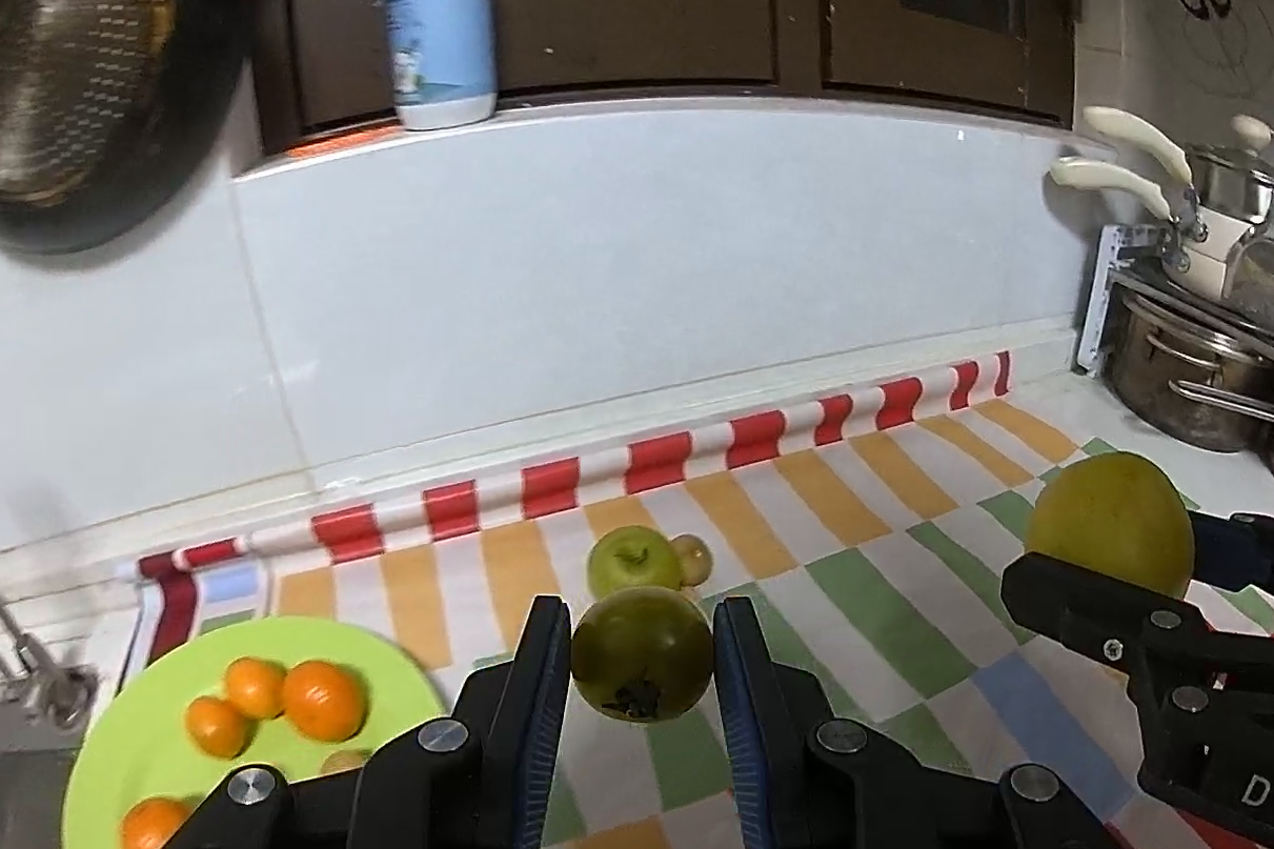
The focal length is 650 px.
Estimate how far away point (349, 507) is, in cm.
37.3
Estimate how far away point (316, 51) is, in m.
0.309
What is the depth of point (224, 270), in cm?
29.8
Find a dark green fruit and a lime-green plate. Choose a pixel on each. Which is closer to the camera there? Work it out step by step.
Dark green fruit: at (645, 640), depth ≈ 11.4 cm
Lime-green plate: at (136, 754), depth ≈ 23.2 cm
Comparison: 11.4 < 23.2
Answer: dark green fruit
